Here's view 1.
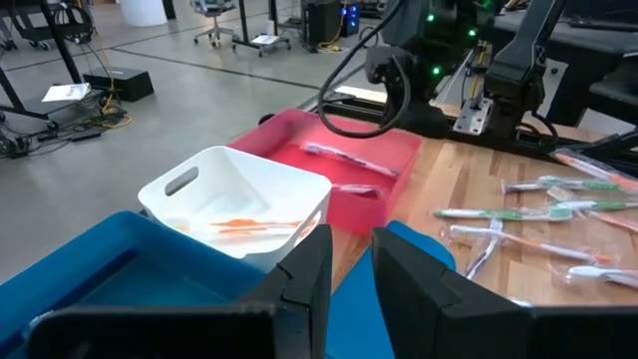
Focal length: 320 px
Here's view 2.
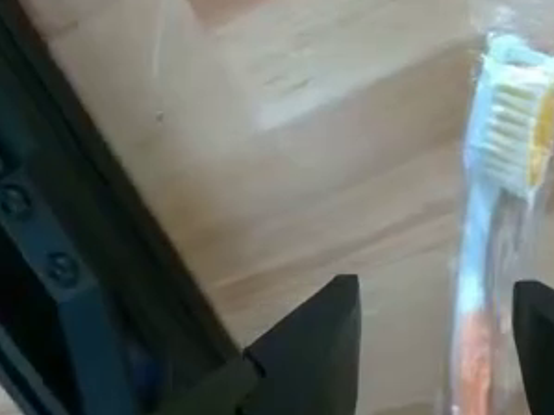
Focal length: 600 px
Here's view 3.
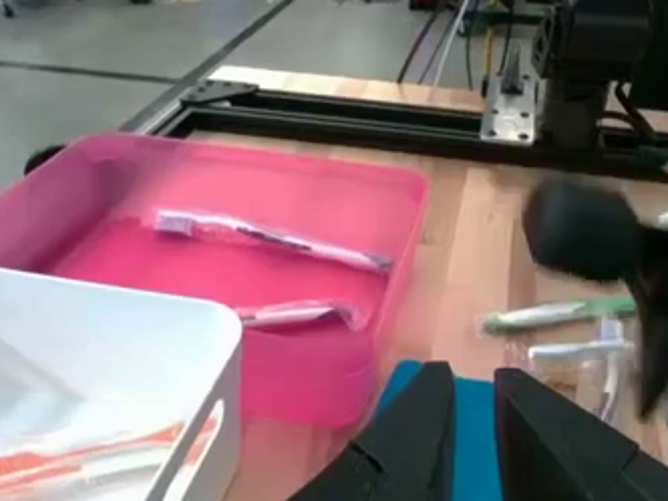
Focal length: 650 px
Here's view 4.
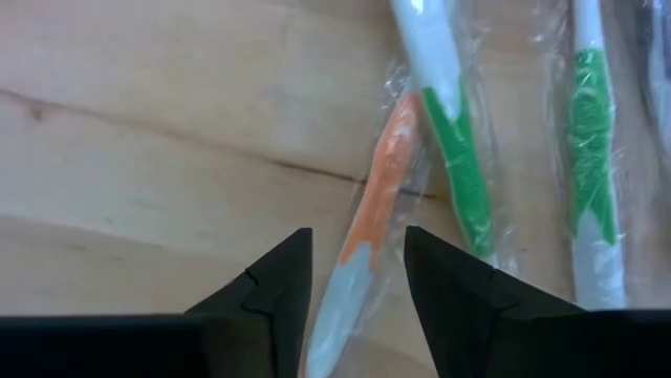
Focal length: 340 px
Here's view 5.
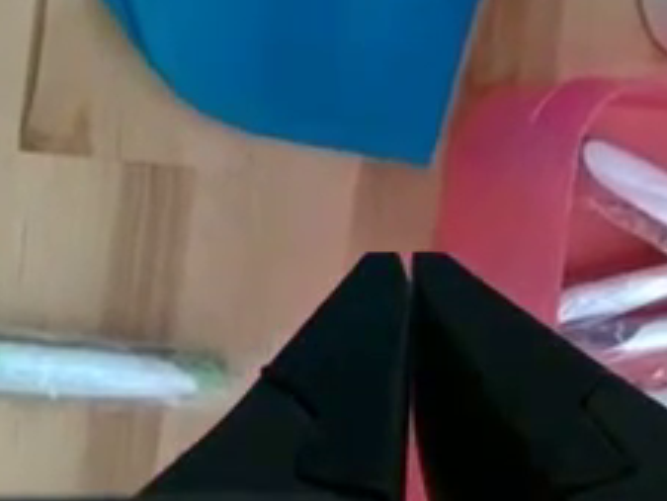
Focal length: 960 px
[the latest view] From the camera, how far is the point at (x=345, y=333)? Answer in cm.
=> The point at (x=345, y=333) appears at a camera distance of 8.5 centimeters.
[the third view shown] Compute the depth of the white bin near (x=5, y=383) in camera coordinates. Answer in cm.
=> The white bin near (x=5, y=383) lies at roughly 37.1 centimeters from the camera.
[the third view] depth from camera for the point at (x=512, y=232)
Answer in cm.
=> The camera sees the point at (x=512, y=232) at a depth of 50.3 centimeters.
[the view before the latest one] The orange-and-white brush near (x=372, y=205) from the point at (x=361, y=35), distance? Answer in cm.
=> The segment joining the orange-and-white brush near (x=372, y=205) and the point at (x=361, y=35) has a length of 5.5 centimeters.
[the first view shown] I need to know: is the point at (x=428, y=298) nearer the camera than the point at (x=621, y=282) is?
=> yes
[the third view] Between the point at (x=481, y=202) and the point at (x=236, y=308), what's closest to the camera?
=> Looking at the point at (x=481, y=202) and the point at (x=236, y=308), what sits nearer the lens is the point at (x=236, y=308).
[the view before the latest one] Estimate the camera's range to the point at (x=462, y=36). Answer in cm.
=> The estimated depth of the point at (x=462, y=36) from the camera is 10.6 centimeters.
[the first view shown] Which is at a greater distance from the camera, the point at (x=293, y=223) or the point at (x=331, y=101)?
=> When the point at (x=293, y=223) and the point at (x=331, y=101) are compared by camera distance, the farther is the point at (x=331, y=101).
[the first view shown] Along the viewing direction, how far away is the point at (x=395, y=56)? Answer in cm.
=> The point at (x=395, y=56) sits 41.0 centimeters from the camera.
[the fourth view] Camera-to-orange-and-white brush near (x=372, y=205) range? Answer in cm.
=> The orange-and-white brush near (x=372, y=205) is at a depth of 11.9 centimeters.
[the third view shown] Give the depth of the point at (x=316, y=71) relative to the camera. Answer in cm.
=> The camera sees the point at (x=316, y=71) at a depth of 320.7 centimeters.
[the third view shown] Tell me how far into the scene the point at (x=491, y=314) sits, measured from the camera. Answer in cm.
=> Measured from the camera, the point at (x=491, y=314) is 41.6 centimeters away.
